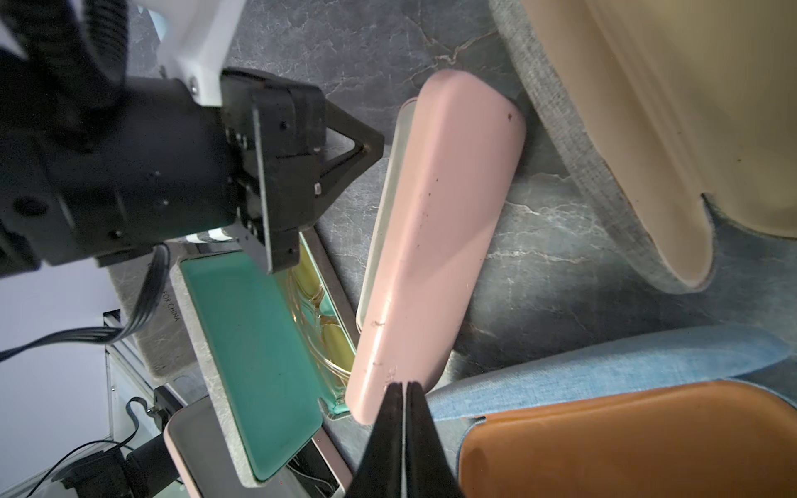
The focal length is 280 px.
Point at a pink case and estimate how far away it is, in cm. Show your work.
Pixel: (469, 127)
Endpoints: (405, 381), (480, 80)
Size in pixels = sqrt((480 - 405)^2 + (381 - 80)^2) = 310 px
Real size: about 14.2 cm
Distance from the camera = focal length * real size / size in pixels = 280 * 14.2 / 310 = 12.8 cm
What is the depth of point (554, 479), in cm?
15.6
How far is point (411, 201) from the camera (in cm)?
11.9
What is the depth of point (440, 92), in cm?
11.0
